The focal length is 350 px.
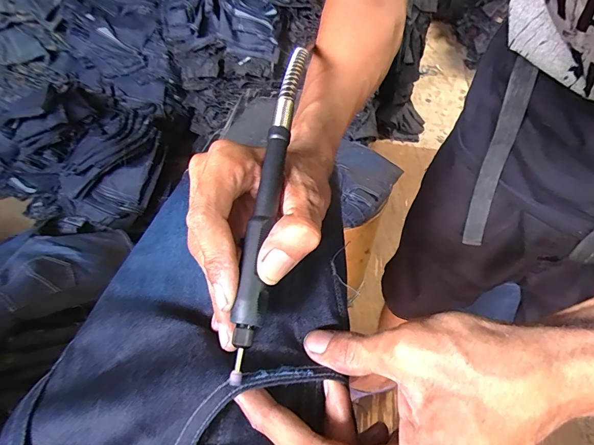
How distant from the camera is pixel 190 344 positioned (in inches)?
8.06

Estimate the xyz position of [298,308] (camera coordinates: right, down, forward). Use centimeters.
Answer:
(0.1, 5.6, 23.1)

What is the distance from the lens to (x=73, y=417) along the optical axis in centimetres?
18.3

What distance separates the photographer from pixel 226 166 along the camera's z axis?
20.0 centimetres

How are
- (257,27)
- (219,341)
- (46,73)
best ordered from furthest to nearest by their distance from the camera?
(46,73) → (257,27) → (219,341)

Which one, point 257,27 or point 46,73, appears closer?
point 257,27

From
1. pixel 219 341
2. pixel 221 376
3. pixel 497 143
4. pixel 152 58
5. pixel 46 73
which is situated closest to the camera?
pixel 221 376

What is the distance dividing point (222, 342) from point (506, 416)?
142mm

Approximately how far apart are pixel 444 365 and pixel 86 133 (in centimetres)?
177.6

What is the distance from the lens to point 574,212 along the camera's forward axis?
39.5 cm

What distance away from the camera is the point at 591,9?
21.0 cm

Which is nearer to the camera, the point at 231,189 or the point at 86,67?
the point at 231,189

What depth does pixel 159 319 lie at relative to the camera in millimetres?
220

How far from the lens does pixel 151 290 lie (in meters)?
0.248

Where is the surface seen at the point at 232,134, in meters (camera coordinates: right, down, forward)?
(-0.071, -0.096, 0.387)

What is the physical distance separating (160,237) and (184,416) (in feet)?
0.480

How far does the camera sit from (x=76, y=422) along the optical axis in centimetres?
18.1

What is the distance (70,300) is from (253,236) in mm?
747

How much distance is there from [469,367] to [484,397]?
0.040ft

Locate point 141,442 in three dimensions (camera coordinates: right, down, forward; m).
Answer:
(-0.074, 0.104, 0.168)

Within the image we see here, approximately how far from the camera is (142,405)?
0.583 ft

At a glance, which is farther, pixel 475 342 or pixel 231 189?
pixel 231 189

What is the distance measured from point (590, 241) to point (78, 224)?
3.569 ft
